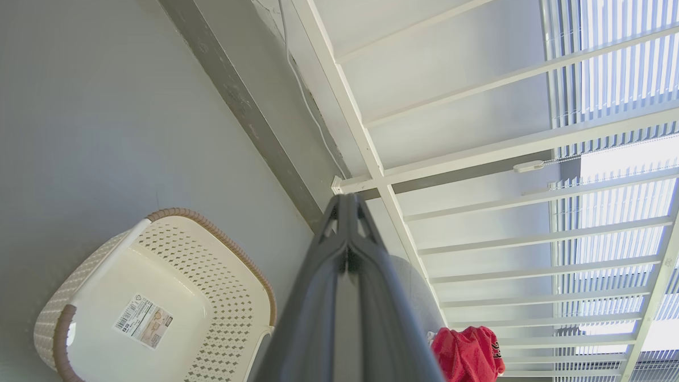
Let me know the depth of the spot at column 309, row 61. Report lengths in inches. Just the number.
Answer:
37.7
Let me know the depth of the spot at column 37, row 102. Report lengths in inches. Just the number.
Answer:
13.8
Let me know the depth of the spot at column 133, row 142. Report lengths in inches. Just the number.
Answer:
18.2
